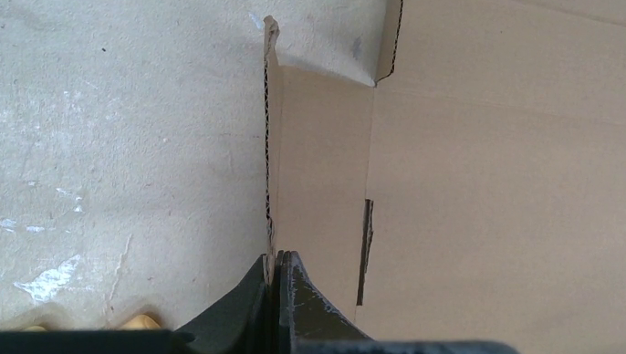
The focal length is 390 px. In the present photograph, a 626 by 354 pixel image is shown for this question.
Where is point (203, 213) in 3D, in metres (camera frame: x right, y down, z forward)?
(-0.056, 0.019, 0.199)

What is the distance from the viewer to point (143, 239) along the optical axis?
0.19 m

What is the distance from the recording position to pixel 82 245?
0.604 ft

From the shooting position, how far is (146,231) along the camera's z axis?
192mm

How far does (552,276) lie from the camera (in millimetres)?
277

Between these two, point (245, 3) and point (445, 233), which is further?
point (445, 233)

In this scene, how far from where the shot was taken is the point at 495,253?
0.845ft

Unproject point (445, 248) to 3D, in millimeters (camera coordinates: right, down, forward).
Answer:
(82, 45, 244)

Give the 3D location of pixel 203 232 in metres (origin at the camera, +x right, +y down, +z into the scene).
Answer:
(-0.057, 0.029, 0.201)

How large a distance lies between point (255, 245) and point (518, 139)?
0.575 ft

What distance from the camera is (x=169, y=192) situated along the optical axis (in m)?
0.19

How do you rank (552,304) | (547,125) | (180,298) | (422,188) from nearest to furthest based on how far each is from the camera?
1. (180,298)
2. (422,188)
3. (547,125)
4. (552,304)

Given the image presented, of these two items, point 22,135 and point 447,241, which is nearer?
point 22,135

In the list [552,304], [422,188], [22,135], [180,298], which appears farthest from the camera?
[552,304]

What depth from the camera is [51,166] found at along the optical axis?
0.17m

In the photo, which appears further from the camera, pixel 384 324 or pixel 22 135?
pixel 384 324

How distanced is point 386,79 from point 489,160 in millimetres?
86

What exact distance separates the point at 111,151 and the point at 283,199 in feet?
0.28

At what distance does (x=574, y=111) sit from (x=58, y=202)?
30.3 cm

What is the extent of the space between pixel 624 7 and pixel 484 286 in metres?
0.20

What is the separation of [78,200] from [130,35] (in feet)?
0.26

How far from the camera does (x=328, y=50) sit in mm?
203

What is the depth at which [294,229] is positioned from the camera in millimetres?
211
